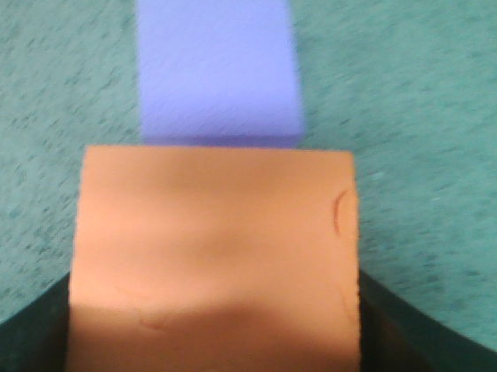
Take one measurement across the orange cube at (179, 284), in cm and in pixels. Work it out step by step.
Real size ≈ 5.8 cm
Endpoints: (69, 284), (358, 284)
Size in the image = 358 - 69 = 289 px
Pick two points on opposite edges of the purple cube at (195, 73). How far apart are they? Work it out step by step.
Real size ≈ 6.1 cm
Endpoints: (138, 73), (298, 73)
Size in the image = 298 - 138 = 160 px
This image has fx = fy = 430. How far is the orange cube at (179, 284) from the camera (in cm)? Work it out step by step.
Distance = focal length · real size / size in the image = 430 · 5.8 / 289 = 8.6 cm
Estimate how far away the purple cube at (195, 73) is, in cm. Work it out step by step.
Distance = focal length · real size / size in the image = 430 · 6.1 / 160 = 16.4 cm
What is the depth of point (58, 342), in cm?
8.3
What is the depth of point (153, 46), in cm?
16.9
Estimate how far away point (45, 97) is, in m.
0.23
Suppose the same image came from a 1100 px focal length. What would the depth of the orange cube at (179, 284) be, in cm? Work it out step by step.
Distance = focal length · real size / size in the image = 1100 · 5.8 / 289 = 22.1 cm
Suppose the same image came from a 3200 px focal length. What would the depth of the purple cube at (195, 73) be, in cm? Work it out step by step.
Distance = focal length · real size / size in the image = 3200 · 6.1 / 160 = 122.0 cm
